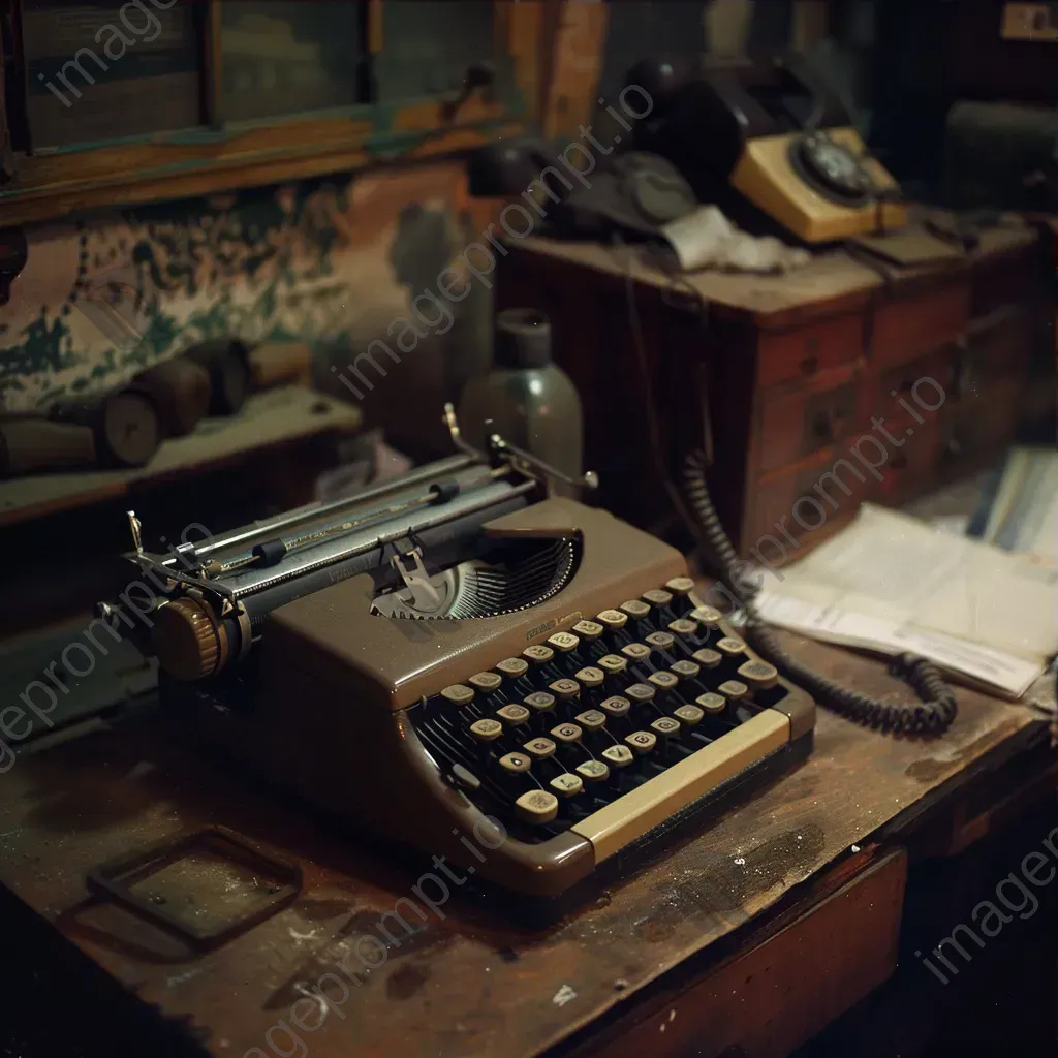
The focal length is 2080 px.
Prompt: ok so the point at (713, 462) and the typewriter, which one is further away from the camera in this shot
Response: The point at (713, 462)

Prompt: Estimate, in the real 3D scene, the distance from the coiled telephone cord at pixel (798, 671) to the typewriter at pixel (471, 674).
Response: 28 cm

Prompt: Estimate the camera's range to the coiled telephone cord.
Response: 138 cm

Prompt: In the actual world, the typewriter keyboard at pixel (593, 710) is how far from the brown typewriter body at pixel (402, 673)?
Response: 12 cm

Prompt: Which has the lower depth value, the point at (721, 329) or the typewriter keyboard?
Response: The typewriter keyboard

Prompt: Need the closer of the point at (684, 876) and the point at (944, 34) to the camera.
Response: The point at (684, 876)

Prompt: What's the z-distance of the brown typewriter body from the camera?
Response: 116 cm

